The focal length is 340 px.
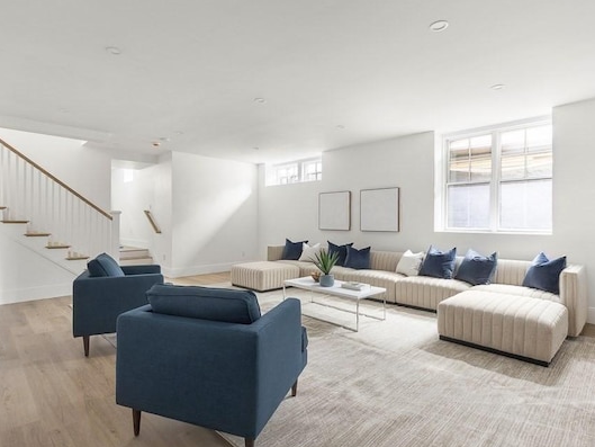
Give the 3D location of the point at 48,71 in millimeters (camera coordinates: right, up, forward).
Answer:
(-2423, 1476, 3225)

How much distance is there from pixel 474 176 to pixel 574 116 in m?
1.35

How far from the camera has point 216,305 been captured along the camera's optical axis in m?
1.72

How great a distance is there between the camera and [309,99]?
4055 millimetres

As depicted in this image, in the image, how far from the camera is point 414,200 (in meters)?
5.70

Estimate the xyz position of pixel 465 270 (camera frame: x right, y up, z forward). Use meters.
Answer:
(2.19, -0.62, 4.50)

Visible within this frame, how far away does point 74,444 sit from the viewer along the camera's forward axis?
1769 mm

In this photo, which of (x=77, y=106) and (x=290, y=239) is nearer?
(x=77, y=106)

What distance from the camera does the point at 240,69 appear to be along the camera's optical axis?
324cm

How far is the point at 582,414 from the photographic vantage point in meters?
2.16

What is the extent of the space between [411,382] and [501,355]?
112 centimetres

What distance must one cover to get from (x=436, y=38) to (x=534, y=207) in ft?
10.3

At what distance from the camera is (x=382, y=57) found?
304 cm

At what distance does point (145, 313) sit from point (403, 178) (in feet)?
16.3

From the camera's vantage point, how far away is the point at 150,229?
25.4ft

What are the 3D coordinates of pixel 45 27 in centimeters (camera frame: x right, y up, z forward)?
(-190, 147, 250)

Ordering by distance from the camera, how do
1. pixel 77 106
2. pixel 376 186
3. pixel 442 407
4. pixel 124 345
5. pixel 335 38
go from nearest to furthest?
pixel 124 345 < pixel 442 407 < pixel 335 38 < pixel 77 106 < pixel 376 186

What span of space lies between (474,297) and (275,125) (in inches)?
137

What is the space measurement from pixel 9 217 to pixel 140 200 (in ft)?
10.3

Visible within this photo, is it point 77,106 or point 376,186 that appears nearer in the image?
point 77,106

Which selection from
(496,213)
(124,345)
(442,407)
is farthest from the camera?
(496,213)

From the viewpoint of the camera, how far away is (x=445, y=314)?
338cm

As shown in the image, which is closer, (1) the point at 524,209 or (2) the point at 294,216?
(1) the point at 524,209
